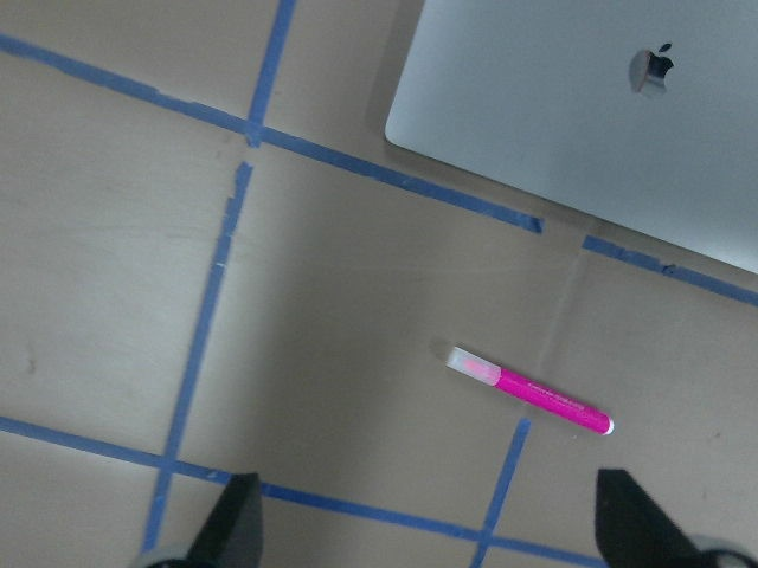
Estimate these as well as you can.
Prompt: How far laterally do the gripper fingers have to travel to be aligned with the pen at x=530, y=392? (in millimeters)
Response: Right: 103 mm.

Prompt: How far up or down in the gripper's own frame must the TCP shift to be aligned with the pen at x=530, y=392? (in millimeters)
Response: Down: 54 mm.

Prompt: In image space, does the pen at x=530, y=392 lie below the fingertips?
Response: No.

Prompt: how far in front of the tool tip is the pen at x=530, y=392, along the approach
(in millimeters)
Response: 263 mm.

